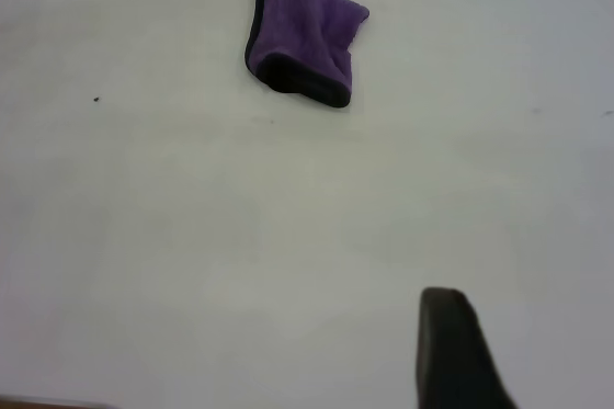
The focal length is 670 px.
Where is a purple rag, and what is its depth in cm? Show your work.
Pixel: (305, 24)
Edges: (252, 27), (346, 48)
Size in the image = sqrt((346 - 252)^2 + (48 - 27)^2) = 96 px
True size: about 8.5 cm
Depth = focal length * true size / size in the image = 670 * 8.5 / 96 = 59.3 cm
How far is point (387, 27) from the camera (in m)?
0.604
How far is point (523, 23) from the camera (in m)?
0.605
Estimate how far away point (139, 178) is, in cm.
53.0
